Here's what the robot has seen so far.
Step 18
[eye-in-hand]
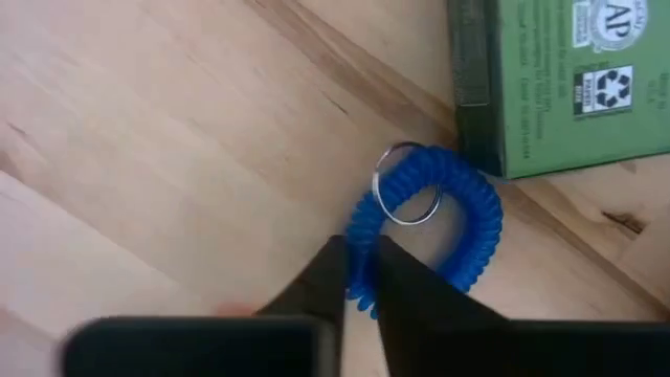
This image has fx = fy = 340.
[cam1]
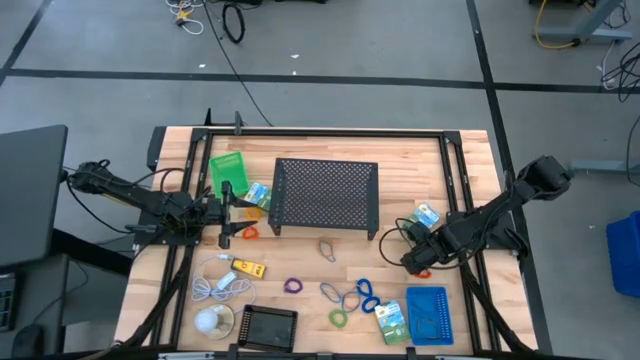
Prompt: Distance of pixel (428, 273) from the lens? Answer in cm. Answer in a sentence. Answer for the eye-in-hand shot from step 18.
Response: Relative to the camera, pixel (428, 273) sits at a depth of 7.7 centimetres.

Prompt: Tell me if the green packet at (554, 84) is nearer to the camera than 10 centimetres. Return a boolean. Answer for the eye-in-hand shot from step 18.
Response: true

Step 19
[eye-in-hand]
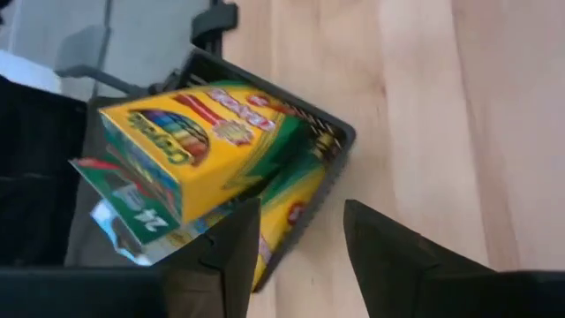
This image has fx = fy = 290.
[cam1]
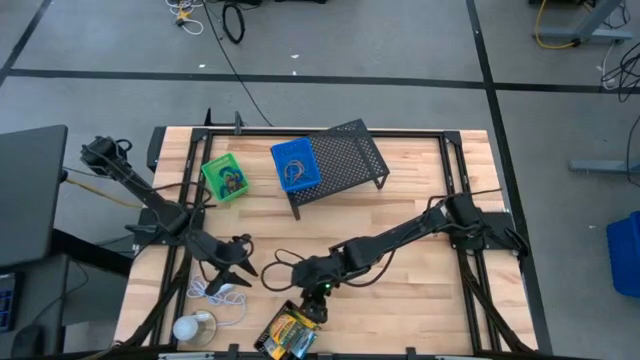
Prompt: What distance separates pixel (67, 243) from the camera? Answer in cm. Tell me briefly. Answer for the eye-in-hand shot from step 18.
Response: The camera is separated from pixel (67, 243) by 10.9 centimetres.

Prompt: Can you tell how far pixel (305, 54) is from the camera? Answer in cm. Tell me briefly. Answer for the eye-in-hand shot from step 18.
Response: The z-distance from the camera to pixel (305, 54) is 9.4 centimetres.

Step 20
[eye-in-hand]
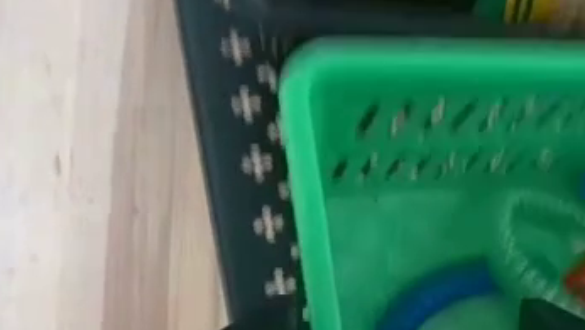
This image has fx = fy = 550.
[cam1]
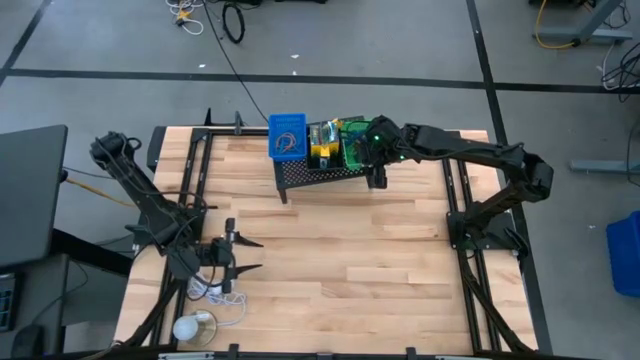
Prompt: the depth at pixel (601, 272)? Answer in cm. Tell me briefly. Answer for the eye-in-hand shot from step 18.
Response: Measured from the camera, pixel (601, 272) is 10.8 centimetres away.

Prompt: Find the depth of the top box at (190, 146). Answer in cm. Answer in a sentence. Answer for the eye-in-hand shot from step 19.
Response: Measured from the camera, the top box at (190, 146) is 14.0 centimetres away.

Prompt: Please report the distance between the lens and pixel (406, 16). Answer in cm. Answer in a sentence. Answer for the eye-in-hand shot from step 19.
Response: From where the picture was taken, pixel (406, 16) is about 20.7 centimetres away.

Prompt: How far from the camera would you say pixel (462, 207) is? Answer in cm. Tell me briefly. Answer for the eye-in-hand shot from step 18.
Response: The camera depth at pixel (462, 207) is 10.1 centimetres.

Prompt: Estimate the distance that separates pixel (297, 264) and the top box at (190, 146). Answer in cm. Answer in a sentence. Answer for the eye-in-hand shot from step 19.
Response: The direct distance between pixel (297, 264) and the top box at (190, 146) works out to 12.8 centimetres.

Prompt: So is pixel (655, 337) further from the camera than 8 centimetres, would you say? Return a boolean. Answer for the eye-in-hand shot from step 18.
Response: false

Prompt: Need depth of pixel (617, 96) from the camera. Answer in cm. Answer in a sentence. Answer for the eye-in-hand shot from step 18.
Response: From the look of it, pixel (617, 96) is 7.0 centimetres from the camera.

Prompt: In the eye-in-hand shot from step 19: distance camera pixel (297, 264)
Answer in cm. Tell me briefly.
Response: Looking through the camera, pixel (297, 264) is about 21.6 centimetres away.

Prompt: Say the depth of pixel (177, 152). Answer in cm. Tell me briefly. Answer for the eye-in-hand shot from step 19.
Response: The camera sees pixel (177, 152) at a depth of 13.5 centimetres.

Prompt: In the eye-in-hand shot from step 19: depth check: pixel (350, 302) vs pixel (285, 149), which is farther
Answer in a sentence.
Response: Depth comparison of pixel (350, 302) and pixel (285, 149): the farther is pixel (350, 302).

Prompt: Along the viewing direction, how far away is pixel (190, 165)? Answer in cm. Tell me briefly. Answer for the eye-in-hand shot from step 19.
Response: Pixel (190, 165) is at a depth of 13.0 centimetres.

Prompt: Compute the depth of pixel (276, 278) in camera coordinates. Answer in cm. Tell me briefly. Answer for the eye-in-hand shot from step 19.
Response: The camera sees pixel (276, 278) at a depth of 22.2 centimetres.

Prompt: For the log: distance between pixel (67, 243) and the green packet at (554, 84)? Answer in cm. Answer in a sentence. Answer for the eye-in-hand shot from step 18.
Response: The segment joining pixel (67, 243) and the green packet at (554, 84) has a length of 14.3 centimetres.

